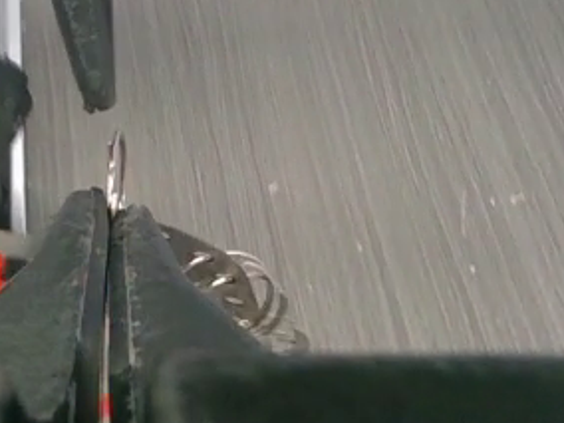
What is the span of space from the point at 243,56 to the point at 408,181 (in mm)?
152

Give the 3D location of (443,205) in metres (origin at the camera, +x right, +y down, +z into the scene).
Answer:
(0.106, -0.006, 0.614)

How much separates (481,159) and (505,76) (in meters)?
0.081

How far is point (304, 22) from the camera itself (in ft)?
2.218

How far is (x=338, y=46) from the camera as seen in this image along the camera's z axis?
67.0 centimetres

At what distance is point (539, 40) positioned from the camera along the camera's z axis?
70.0cm

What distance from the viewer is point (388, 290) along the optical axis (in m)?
0.576

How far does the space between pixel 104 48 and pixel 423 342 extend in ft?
1.436

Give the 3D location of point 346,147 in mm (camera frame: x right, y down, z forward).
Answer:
(43, -46, 625)

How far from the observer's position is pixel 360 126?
63.6cm

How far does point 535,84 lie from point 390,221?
17.2 centimetres

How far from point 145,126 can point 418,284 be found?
0.212 m

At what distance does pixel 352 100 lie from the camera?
0.646 m

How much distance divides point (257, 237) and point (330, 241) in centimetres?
4.8

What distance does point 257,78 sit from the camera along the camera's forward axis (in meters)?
0.643

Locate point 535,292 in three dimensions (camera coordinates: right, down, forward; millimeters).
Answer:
(157, 50, 592)

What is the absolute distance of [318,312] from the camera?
56.1cm

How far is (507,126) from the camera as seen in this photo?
65.5 cm
